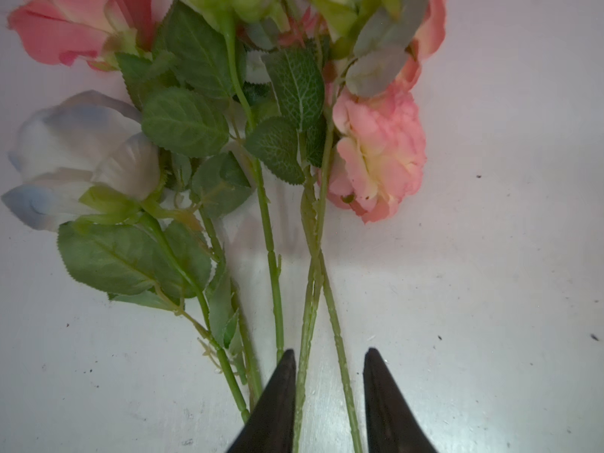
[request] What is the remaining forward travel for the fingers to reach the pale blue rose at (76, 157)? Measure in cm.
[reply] 6.5 centimetres
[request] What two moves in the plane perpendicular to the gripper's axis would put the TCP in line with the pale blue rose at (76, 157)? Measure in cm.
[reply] left: 12.3 centimetres / up: 5.9 centimetres
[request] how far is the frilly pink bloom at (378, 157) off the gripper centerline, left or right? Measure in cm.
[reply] right: 2.4 centimetres
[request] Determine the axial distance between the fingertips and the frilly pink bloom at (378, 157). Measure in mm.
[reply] 52 millimetres
